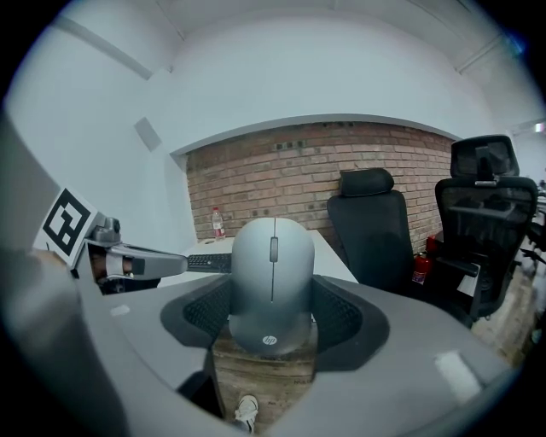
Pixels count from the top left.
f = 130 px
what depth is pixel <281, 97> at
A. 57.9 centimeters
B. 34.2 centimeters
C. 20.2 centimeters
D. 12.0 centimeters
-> A. 57.9 centimeters
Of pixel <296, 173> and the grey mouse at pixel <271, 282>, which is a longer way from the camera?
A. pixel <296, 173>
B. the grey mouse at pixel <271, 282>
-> A. pixel <296, 173>
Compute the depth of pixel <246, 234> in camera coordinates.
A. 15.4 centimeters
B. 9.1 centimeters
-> B. 9.1 centimeters
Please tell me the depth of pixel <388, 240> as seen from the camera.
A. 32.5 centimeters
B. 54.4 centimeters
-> B. 54.4 centimeters
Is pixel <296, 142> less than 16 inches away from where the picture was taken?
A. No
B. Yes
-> A. No
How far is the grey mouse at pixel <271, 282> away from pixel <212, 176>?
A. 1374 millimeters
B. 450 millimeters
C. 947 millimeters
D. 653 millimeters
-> C. 947 millimeters
